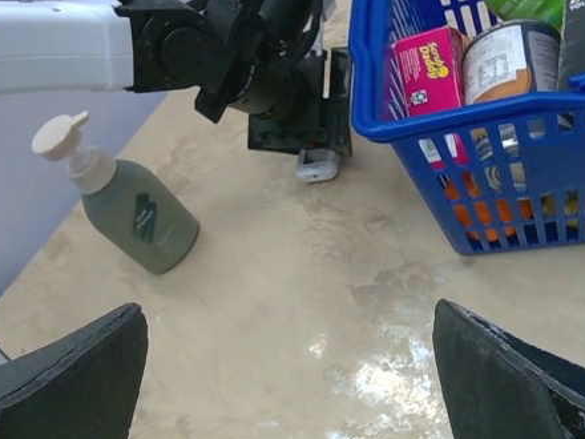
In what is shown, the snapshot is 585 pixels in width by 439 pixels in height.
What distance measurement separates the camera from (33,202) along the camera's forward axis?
0.765 meters

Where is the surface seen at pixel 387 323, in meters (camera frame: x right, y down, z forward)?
(0.086, 0.095, 0.470)

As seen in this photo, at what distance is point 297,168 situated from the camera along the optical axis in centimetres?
60.3

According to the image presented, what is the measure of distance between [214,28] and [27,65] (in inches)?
5.25

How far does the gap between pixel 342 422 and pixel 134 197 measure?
0.306 meters

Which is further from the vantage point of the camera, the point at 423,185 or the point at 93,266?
the point at 93,266

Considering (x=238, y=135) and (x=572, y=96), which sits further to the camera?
(x=238, y=135)

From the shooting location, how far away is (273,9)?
40.9 centimetres

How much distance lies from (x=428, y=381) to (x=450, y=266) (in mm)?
109

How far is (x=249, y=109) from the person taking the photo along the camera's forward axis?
448 millimetres

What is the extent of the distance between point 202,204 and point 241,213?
0.216 ft

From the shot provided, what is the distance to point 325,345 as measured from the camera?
48.3 centimetres

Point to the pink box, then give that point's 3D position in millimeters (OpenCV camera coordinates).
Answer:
[431, 67], at (103, -112, 393)

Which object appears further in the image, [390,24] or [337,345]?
[337,345]

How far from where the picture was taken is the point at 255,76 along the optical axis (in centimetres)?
42.0

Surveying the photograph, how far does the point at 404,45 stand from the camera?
398 millimetres

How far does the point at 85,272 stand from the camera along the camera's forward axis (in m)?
0.686

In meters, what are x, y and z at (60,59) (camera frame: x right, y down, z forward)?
(-0.149, -0.103, 0.340)
